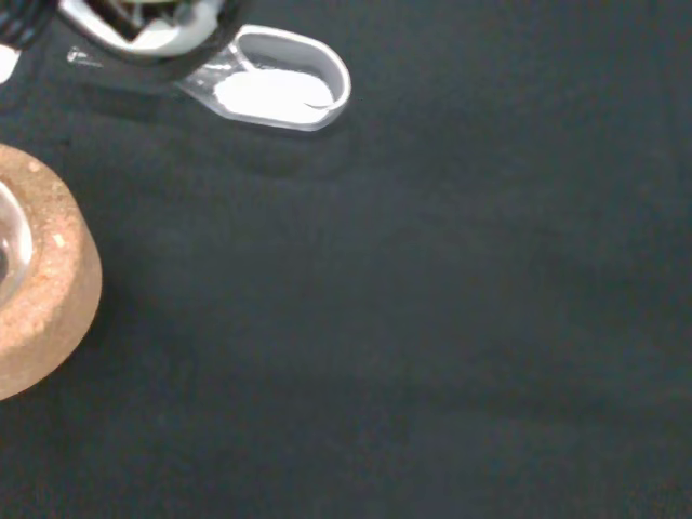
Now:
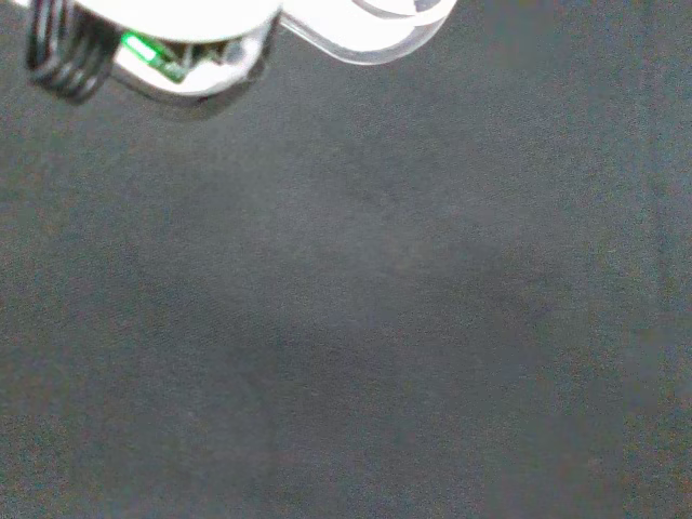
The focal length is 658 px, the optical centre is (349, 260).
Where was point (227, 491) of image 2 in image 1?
[375, 382]
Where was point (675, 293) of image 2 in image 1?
out of view
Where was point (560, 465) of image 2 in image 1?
[618, 351]
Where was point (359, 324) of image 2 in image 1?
[452, 261]
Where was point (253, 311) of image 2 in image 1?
[374, 259]
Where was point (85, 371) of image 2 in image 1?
[267, 309]
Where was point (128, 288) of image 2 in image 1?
[284, 250]
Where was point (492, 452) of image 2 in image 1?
[564, 345]
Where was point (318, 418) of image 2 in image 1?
[431, 330]
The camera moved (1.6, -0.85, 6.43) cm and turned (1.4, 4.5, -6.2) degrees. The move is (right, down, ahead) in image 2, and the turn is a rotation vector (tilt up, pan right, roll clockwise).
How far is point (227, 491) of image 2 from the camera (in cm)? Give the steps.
Same point in image 1: (375, 382)
Lens distortion: small
Corrected for the turn = (375, 382) rotated by (-1.4, -4.5, 6.2) degrees = (309, 398)
Parallax in y = 398 - 491 = -93 px
Pixels from centre = 398 - 260 = 138 px
Depth = (focal length * move down - pixels from centre * move ahead) / parallax = (658 * (-0.85) - 138 * 6.43) / (-93) = (-559.3 - 887.34) / (-93) = -1446.64 / (-93) = 15.6 cm
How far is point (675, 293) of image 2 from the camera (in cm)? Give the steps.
Same point in image 1: out of view, so can't triangulate
Depth by eye: about 22.4 cm
